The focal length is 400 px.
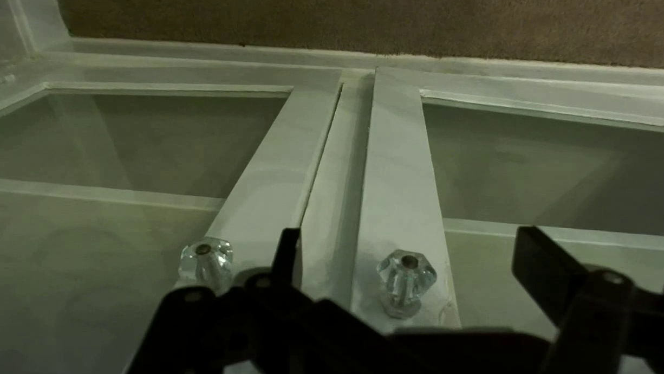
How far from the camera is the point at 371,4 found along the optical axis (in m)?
0.627

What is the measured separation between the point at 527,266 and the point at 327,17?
1.930 ft

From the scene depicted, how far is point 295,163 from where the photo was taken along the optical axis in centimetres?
36.6

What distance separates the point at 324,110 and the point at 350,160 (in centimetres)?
9.9

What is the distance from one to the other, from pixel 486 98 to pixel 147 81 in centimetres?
48.0

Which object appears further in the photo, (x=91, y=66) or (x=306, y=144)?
(x=91, y=66)

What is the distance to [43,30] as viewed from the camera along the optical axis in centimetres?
67.5

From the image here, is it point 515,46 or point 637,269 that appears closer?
point 637,269

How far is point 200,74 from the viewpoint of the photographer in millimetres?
596

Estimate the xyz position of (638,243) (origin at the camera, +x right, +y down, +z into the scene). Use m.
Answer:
(0.273, 0.050, 0.351)

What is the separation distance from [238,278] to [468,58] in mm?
568

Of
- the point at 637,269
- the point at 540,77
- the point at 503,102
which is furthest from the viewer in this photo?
the point at 540,77

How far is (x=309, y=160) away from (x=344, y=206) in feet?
0.212

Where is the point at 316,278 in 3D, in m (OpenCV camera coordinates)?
(-0.010, 0.061, 0.264)

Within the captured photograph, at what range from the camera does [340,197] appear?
13.60 inches

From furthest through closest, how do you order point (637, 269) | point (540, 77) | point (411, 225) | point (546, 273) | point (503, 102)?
1. point (540, 77)
2. point (503, 102)
3. point (637, 269)
4. point (411, 225)
5. point (546, 273)

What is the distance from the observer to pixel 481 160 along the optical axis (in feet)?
1.940

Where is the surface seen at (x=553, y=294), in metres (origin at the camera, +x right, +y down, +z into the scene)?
(0.074, 0.036, 0.131)

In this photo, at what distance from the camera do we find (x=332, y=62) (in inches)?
25.67

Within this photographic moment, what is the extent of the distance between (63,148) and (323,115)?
40.0 cm

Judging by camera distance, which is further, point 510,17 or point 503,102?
point 510,17

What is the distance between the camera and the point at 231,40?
2.258 ft

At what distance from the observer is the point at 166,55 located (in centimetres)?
67.2
